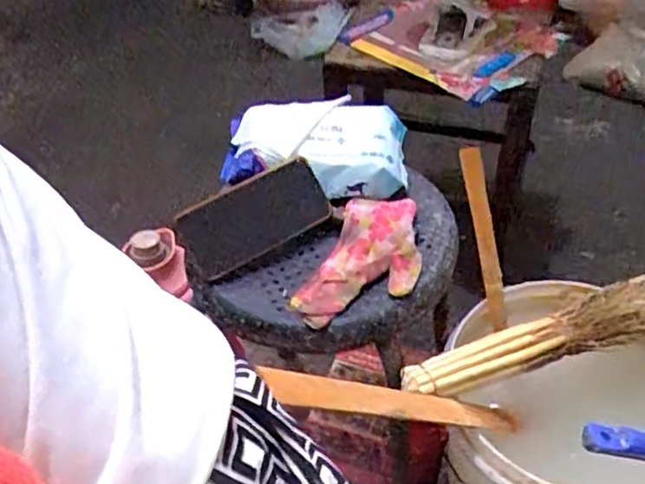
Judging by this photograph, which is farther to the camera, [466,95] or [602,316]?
[466,95]

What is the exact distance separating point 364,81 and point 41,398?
1.000 metres

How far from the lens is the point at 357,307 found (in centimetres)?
60.5

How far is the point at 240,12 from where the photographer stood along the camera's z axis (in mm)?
2094

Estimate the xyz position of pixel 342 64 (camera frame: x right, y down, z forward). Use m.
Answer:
(0.033, -0.303, 1.104)

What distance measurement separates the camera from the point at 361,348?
614 millimetres

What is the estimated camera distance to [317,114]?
76.1cm

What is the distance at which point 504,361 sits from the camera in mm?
622

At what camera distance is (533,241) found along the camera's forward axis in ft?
4.594

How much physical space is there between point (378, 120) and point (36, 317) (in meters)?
0.596

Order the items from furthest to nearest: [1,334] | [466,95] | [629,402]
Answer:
1. [466,95]
2. [629,402]
3. [1,334]

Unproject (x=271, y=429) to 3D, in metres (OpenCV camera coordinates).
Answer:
(-0.020, 0.073, 0.250)

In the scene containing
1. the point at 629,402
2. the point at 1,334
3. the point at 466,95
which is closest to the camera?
the point at 1,334

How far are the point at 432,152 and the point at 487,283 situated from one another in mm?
687

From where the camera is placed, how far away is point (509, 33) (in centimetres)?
112.5

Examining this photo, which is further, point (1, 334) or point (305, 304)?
point (305, 304)

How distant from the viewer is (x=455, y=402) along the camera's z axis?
60.1 centimetres

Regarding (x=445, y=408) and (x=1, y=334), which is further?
(x=445, y=408)

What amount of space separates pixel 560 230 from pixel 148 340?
4.091ft

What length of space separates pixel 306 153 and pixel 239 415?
50.5cm

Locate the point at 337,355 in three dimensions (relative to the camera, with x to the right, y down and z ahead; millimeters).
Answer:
(15, 109, 623)

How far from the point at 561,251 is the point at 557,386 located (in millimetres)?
769

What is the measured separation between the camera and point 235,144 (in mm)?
758
